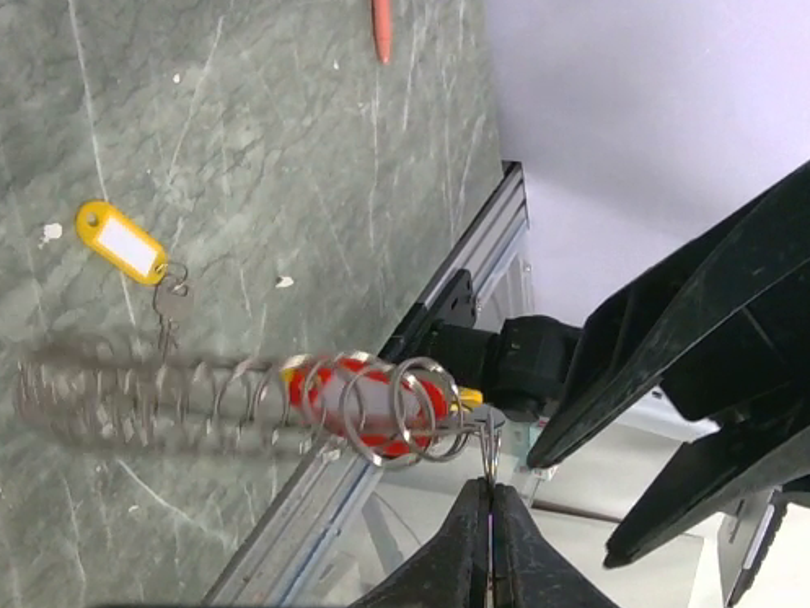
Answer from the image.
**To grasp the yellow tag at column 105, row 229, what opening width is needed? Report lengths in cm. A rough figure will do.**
2 cm

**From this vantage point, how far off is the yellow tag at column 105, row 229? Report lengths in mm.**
Somewhere near 280 mm.

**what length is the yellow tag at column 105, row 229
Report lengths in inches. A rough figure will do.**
2 in or so.

